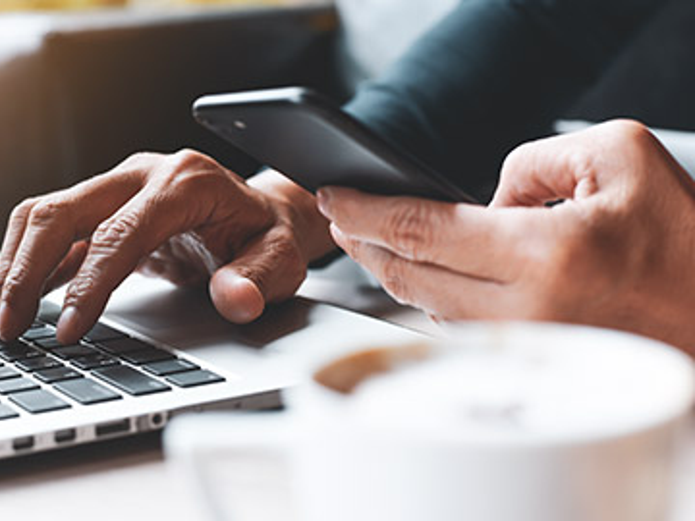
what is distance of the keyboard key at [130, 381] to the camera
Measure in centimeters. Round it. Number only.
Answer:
79
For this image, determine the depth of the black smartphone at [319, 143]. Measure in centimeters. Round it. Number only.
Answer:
76
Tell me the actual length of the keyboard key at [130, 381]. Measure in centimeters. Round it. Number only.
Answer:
4
